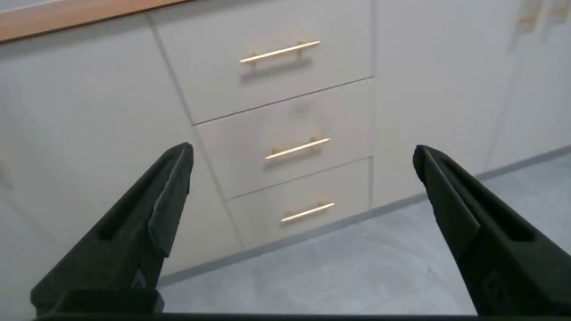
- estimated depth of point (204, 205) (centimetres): 75.2
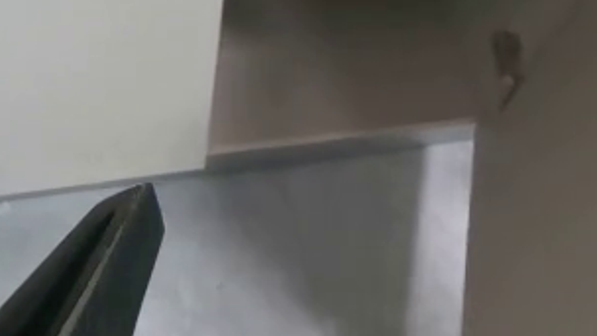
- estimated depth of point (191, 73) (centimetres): 58.3
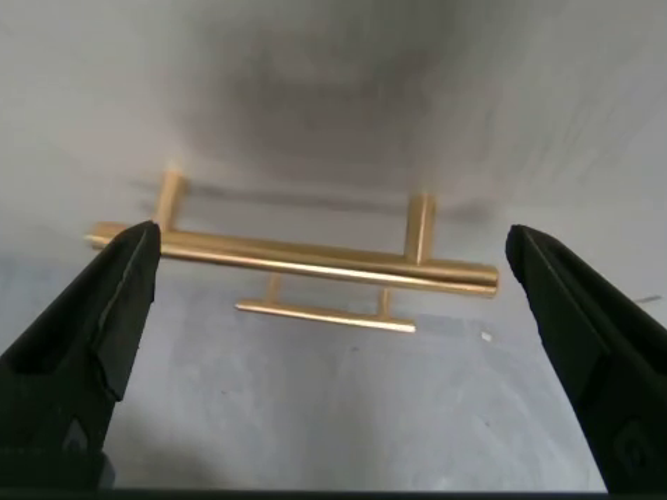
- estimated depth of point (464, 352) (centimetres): 52.1
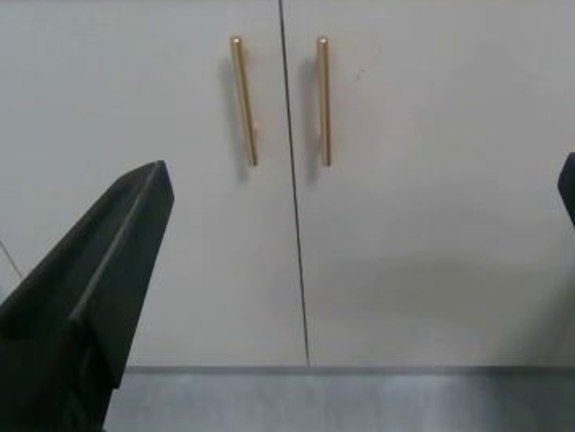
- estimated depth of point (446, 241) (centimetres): 64.9
